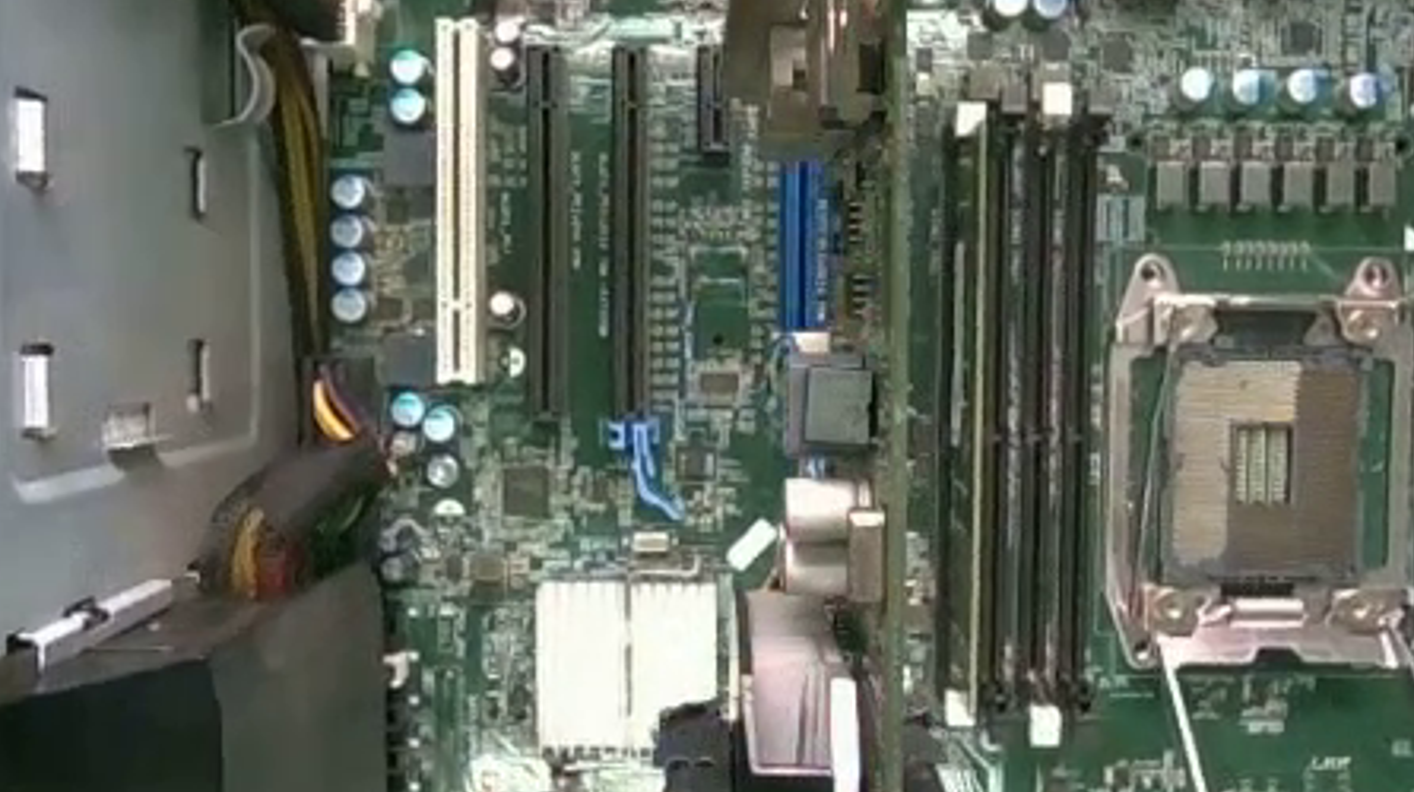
How far does the empty processor socket lie from the point of view of this shot? Tell me briefly.
Answer:
Roughly 31.1 centimetres.
How much jaw opening does the empty processor socket require? Tell me briefly.
Answer:
Something like 7.7 centimetres.
